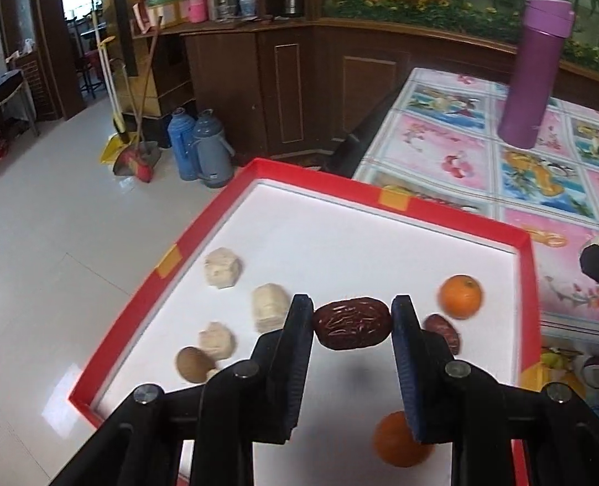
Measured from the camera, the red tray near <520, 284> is 0.234 m away.
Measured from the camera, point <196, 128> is 1.492 m away.
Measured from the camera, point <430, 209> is 0.276 m away.
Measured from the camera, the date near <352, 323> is 0.114 m away.
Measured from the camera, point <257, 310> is 0.211 m away.
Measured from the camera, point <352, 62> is 1.276 m away.
